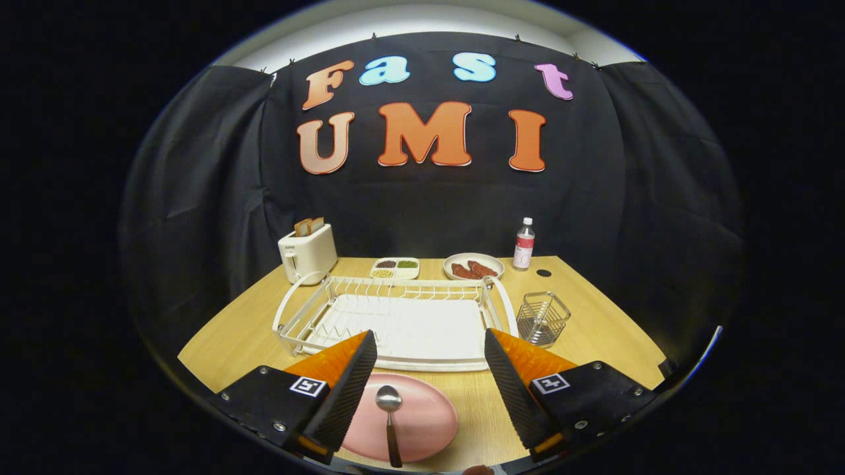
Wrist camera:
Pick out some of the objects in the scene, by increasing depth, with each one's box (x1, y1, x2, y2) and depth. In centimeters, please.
- wire mesh basket: [516, 292, 571, 348]; 36.5 cm
- white dish rack: [272, 274, 518, 371]; 42.2 cm
- white toaster: [278, 224, 337, 285]; 52.3 cm
- clear plastic bottle: [513, 217, 535, 269]; 62.3 cm
- white divided tray: [370, 257, 420, 280]; 64.4 cm
- white round plate: [443, 253, 505, 280]; 69.7 cm

